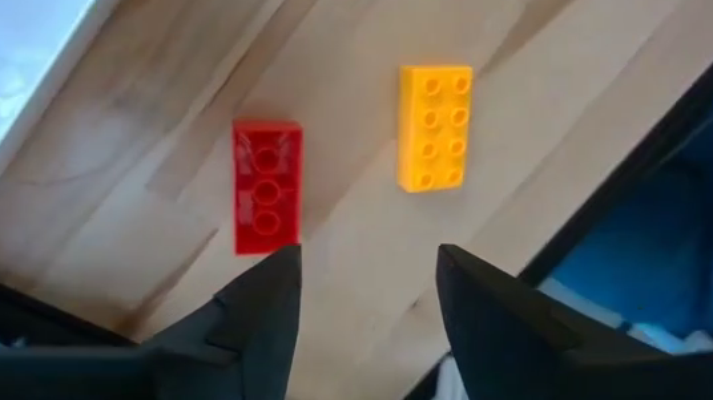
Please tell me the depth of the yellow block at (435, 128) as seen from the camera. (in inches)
8.9 inches

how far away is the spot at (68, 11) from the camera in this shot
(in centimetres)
17.4 centimetres

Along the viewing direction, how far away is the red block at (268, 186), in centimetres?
21.2 centimetres

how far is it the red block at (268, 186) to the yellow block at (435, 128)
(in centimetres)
9.2 centimetres

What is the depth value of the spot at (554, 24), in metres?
0.243 metres

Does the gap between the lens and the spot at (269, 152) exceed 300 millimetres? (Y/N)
N

